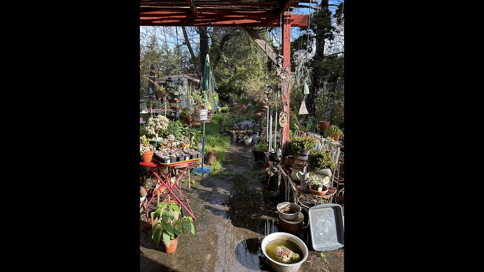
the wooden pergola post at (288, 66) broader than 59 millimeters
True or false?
True.
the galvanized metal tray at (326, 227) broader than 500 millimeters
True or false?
False.
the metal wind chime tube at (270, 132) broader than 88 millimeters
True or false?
False.
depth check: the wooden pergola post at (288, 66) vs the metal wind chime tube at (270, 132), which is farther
The metal wind chime tube.
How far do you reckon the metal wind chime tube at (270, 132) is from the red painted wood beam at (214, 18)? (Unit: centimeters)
About 174.7 centimeters.
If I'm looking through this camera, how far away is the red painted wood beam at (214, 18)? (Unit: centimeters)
About 388.5 centimeters.
